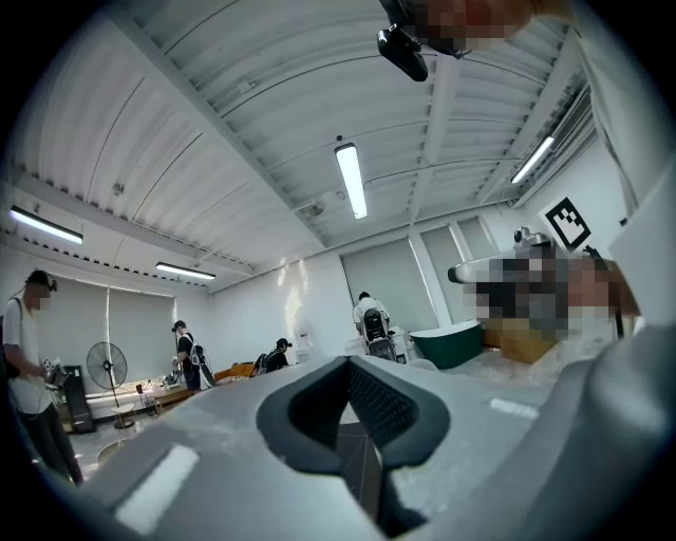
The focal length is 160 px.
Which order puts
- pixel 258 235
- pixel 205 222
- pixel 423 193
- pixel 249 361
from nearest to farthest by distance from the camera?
1. pixel 205 222
2. pixel 423 193
3. pixel 258 235
4. pixel 249 361

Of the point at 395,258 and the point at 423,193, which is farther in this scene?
the point at 395,258

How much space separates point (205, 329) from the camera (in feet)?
10.92

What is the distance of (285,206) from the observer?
1715mm

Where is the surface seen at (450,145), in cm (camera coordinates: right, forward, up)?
(132.0, 138.5, 153.2)

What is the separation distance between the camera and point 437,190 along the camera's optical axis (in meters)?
2.26

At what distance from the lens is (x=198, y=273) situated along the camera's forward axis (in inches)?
86.88

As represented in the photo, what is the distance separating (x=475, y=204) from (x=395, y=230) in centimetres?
183.9

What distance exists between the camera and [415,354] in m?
2.42

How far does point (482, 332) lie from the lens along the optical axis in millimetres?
1880

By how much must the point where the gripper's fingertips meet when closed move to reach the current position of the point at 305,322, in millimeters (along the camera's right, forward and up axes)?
(-709, 2981, -965)

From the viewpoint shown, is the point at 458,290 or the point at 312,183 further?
the point at 458,290

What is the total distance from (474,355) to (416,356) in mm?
946

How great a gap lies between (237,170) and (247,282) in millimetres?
2924

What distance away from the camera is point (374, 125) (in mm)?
1147

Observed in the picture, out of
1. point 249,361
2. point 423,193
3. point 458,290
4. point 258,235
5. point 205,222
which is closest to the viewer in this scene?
point 205,222

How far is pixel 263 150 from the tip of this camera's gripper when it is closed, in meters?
1.73

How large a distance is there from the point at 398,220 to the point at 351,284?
1.57m

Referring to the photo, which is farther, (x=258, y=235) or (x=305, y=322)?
(x=305, y=322)

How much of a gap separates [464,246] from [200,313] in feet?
20.96

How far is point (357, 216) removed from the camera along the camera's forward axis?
81.89 inches

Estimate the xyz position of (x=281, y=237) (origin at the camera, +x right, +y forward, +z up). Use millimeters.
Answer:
(-1017, 2615, 606)

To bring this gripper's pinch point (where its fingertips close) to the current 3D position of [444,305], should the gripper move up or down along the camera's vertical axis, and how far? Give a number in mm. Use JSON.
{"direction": "down", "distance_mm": 554}

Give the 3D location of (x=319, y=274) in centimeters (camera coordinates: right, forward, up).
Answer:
(-43.0, 322.2, -3.8)

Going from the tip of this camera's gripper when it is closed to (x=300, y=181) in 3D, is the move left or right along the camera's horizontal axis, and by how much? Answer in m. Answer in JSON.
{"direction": "left", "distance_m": 0.465}

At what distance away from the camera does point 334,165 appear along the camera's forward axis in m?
1.54

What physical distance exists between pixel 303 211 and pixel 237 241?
48.79 inches
